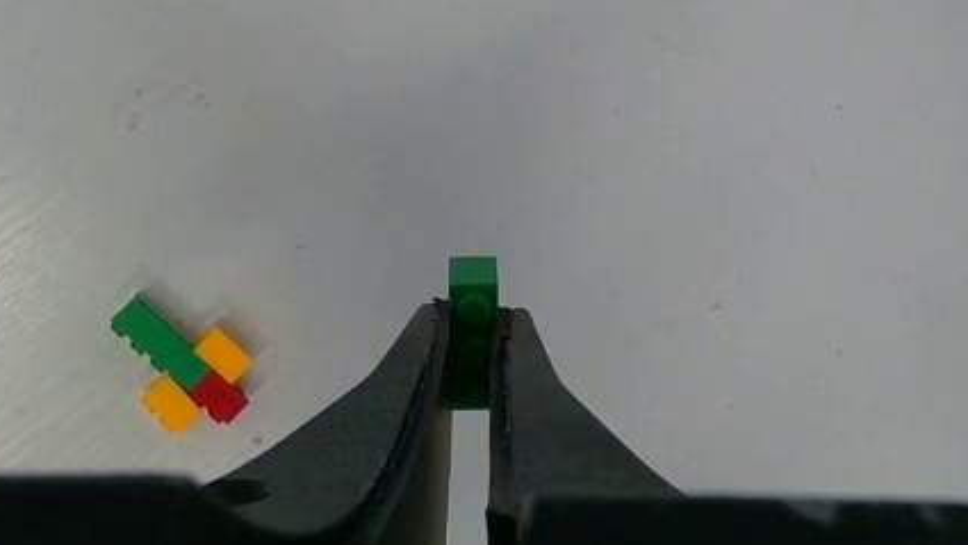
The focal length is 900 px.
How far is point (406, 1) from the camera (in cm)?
31.4
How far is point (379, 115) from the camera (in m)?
0.31
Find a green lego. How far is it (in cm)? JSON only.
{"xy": [137, 324], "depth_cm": 26.6}
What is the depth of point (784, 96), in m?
0.38
